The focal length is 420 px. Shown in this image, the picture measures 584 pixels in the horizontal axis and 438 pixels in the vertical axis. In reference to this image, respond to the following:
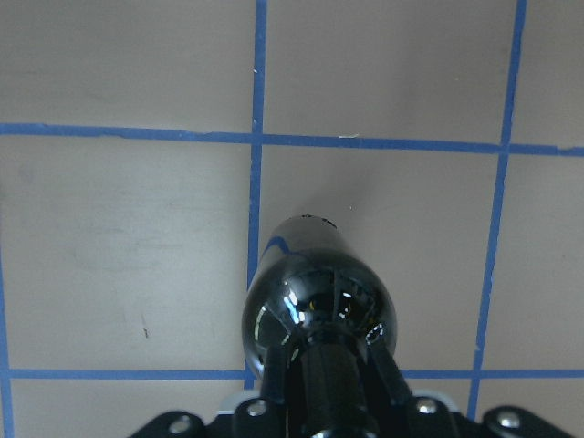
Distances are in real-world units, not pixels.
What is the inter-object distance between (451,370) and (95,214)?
393mm

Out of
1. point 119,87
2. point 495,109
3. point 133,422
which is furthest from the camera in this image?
point 133,422

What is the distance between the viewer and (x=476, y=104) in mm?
404

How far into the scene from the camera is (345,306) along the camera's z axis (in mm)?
181

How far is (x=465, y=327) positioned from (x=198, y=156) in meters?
0.32

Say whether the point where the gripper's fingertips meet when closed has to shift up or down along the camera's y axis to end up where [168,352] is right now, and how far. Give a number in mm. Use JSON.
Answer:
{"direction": "down", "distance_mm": 76}

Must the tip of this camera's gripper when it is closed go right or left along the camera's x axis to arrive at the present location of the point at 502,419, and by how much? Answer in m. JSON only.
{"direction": "right", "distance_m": 0.040}

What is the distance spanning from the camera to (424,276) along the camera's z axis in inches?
16.88

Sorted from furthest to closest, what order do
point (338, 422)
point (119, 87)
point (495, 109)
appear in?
point (495, 109), point (119, 87), point (338, 422)

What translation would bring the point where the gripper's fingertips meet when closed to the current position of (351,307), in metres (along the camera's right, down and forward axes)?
(0.012, -0.020, 0.021)

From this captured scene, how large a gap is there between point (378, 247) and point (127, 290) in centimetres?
25.0

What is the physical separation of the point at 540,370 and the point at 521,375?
22 millimetres

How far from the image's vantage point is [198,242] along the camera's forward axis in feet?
1.34

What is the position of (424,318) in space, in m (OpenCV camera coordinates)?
(0.133, 0.103, 0.436)

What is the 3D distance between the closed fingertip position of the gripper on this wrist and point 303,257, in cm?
5.7

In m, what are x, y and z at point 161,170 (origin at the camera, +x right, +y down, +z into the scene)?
(-0.126, -0.045, 0.394)

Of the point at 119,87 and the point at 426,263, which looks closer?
the point at 119,87

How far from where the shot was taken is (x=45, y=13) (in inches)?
14.40

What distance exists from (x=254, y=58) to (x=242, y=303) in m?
0.23

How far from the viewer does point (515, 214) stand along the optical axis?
425mm

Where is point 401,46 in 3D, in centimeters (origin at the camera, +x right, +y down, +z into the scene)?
(9.8, -16.0, 39.1)

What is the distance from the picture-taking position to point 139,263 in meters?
0.41

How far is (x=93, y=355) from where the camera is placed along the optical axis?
0.42 m

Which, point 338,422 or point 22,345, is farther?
point 22,345

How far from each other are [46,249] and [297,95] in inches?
10.93

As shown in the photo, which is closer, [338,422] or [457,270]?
[338,422]

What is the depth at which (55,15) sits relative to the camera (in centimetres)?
36.7
